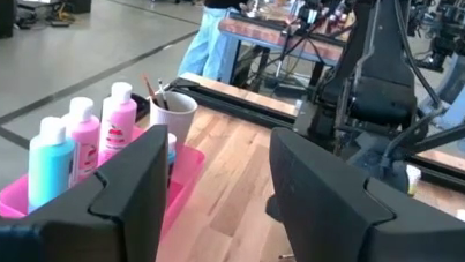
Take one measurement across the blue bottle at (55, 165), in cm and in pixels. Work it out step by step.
Real span ≈ 4.6 cm
Endpoints: (29, 163), (72, 167)
Span in the image = sqrt((72 - 29)^2 + (167 - 163)^2) = 43 px
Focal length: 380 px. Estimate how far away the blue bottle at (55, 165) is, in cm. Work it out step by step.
Depth = focal length * real span / span in the image = 380 * 4.6 / 43 = 40.7 cm
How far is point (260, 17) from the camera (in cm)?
203.4
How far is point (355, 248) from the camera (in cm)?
6.3
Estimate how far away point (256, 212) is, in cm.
58.9
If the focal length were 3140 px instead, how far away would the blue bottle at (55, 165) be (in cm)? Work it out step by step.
Depth = focal length * real span / span in the image = 3140 * 4.6 / 43 = 335.9 cm
